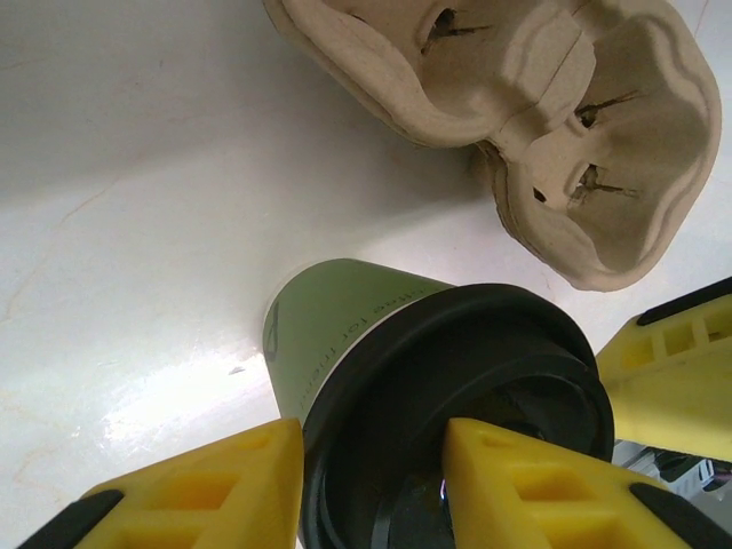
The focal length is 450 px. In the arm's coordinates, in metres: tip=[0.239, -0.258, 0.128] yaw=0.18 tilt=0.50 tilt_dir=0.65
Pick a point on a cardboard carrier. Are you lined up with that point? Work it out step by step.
Cardboard carrier: at (595, 150)
Going straight down, the gripper lands at: (374, 441)
Offset right in the picture ~ 0.172 m
Offset up in the picture ~ 0.063 m
Picture right, in the arm's axes = (cos(yaw), sin(yaw)) = (cos(0.18), sin(0.18)) = (0.984, 0.179)
Picture up, in the arm's axes = (-sin(yaw), cos(yaw)) = (-0.179, 0.984)
Move = offset right * picture right + offset up * picture up = 0.172 * (0.984, 0.179) + 0.063 * (-0.179, 0.984) = (0.158, 0.093) m
Target = tip + move = (0.239, -0.258) + (0.158, 0.093) = (0.397, -0.165) m
Length of the move = sqrt(0.158**2 + 0.093**2) = 0.183 m
Lined up (within 0.02 m)? 0.183 >= 0.02, so no
